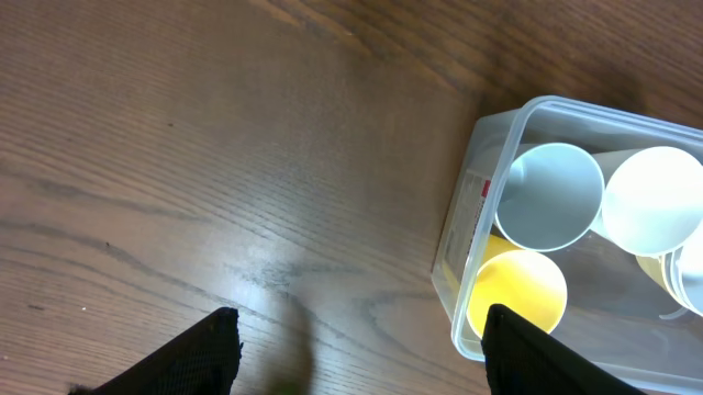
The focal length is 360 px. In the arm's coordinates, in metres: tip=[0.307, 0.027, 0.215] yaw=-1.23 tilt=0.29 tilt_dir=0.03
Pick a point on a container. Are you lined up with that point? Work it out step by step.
Container: pixel (618, 328)
Going straight down, the gripper lands at: (331, 189)
Error right in the image ≈ 0.302 m
Error up in the image ≈ -0.152 m
Image right, in the arm's axes = (cos(yaw), sin(yaw)) = (cos(-1.23), sin(-1.23)) = (0.334, -0.942)
Image up, in the arm's axes = (-sin(yaw), cos(yaw)) = (0.942, 0.334)
Move = error right · image right + error up · image up = 0.302 · (0.334, -0.942) + (-0.152) · (0.942, 0.334) = (-0.042, -0.335) m
Goal = tip + move = (0.307, 0.027) + (-0.042, -0.335) = (0.265, -0.308) m
Distance to move = √((-0.042)² + (-0.335)²) = 0.338 m
Lined up (within 0.02 m)? 0.338 ≥ 0.02, so no
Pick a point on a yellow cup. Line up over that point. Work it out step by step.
Yellow cup: pixel (521, 283)
Going straight down, the gripper lands at: (331, 189)
Error right in the image ≈ 0.149 m
Error up in the image ≈ -0.068 m
Image right, in the arm's axes = (cos(yaw), sin(yaw)) = (cos(-1.23), sin(-1.23)) = (0.334, -0.942)
Image up, in the arm's axes = (-sin(yaw), cos(yaw)) = (0.942, 0.334)
Move = error right · image right + error up · image up = 0.149 · (0.334, -0.942) + (-0.068) · (0.942, 0.334) = (-0.014, -0.163) m
Goal = tip + move = (0.307, 0.027) + (-0.014, -0.163) = (0.293, -0.136) m
Distance to move = √((-0.014)² + (-0.163)²) = 0.164 m
Lined up already (within 0.02 m)? 0.164 ≥ 0.02, so no
